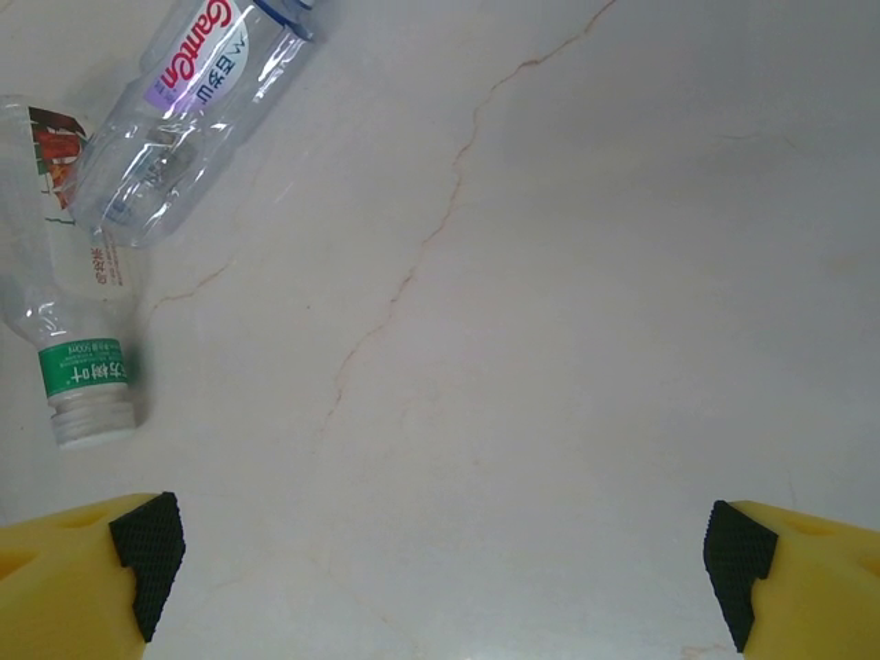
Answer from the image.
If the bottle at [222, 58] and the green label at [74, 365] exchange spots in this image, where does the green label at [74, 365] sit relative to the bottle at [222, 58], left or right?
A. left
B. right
B.
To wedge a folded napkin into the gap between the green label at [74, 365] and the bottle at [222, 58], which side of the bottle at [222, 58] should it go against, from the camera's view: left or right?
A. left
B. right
A.
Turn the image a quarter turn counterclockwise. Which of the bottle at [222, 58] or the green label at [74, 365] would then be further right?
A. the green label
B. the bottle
A.
